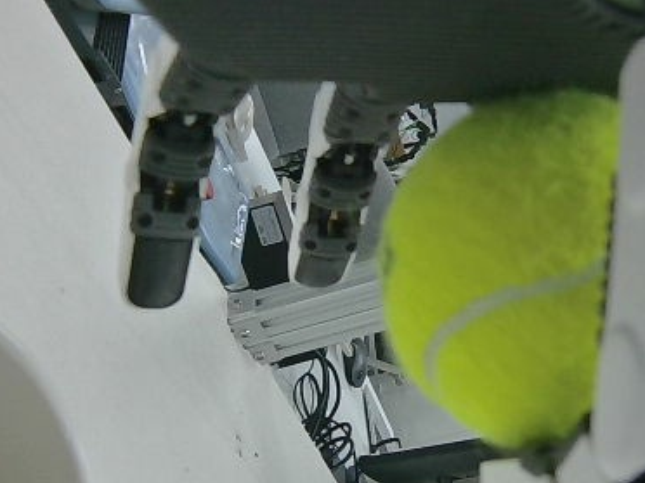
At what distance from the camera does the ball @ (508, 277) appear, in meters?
0.103 m
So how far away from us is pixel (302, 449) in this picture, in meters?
0.840 m
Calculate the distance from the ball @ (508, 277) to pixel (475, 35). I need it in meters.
0.031 m
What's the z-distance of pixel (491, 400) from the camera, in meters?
0.107 m
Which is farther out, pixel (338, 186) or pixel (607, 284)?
pixel (338, 186)
